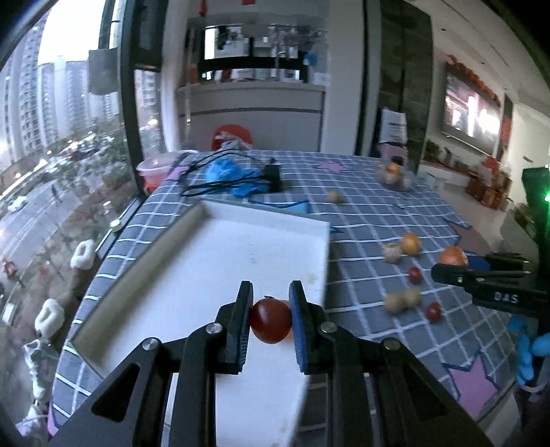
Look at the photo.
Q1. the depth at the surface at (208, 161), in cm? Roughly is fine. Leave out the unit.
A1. 57

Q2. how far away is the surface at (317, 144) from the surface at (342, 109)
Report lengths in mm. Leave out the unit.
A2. 377

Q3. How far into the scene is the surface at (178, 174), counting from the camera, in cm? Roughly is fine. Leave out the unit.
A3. 49

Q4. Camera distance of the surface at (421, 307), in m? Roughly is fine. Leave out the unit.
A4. 0.20

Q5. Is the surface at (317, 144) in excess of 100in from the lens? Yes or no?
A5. no

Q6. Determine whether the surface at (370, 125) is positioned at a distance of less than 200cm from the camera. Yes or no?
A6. yes

